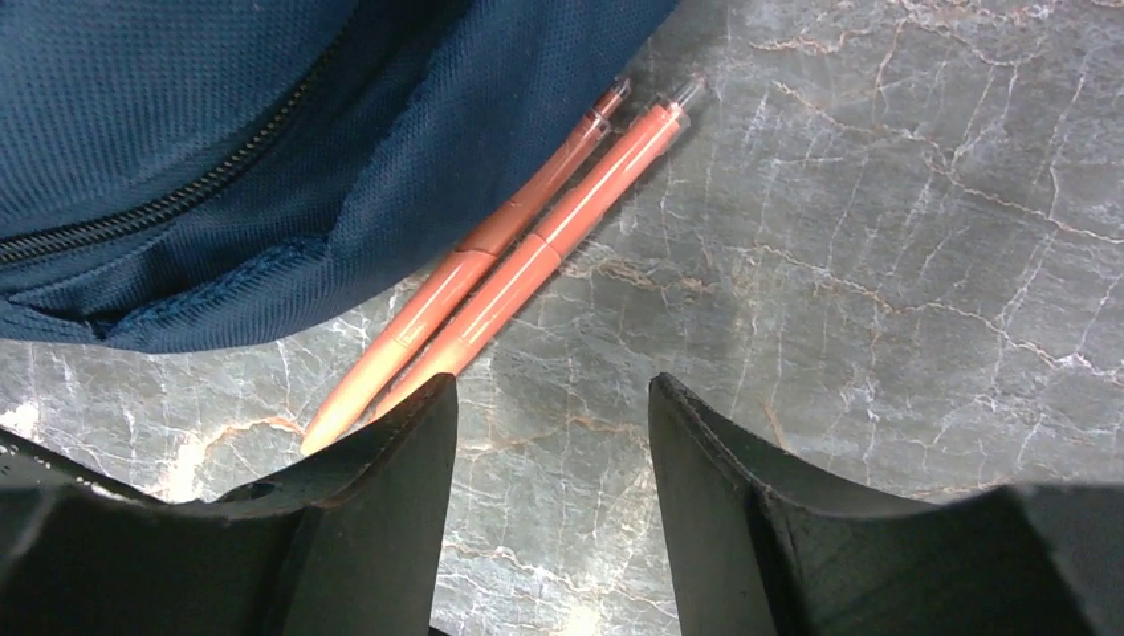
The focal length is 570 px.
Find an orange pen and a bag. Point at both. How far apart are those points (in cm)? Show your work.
Orange pen: pixel (469, 261), depth ~ 16.6 cm
Bag: pixel (263, 146), depth ~ 9.2 cm
Difference across the image ~ 2.5 cm
Depth difference = 16.6 - 9.2 = 7.4 cm
Distance = sqrt(difference across the image**2 + depth difference**2) = sqrt(2.5**2 + 7.4**2) = 7.8 cm
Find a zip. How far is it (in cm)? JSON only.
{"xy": [40, 244], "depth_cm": 9.6}
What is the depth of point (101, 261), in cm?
10.4
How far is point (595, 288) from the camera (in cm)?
16.5
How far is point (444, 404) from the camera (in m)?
0.129
